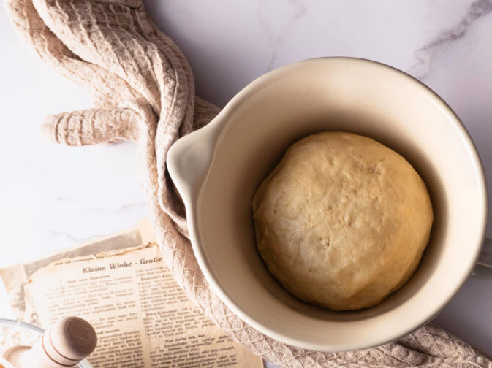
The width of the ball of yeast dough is 11.0 cm.
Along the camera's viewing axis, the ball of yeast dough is 45.2 cm out.
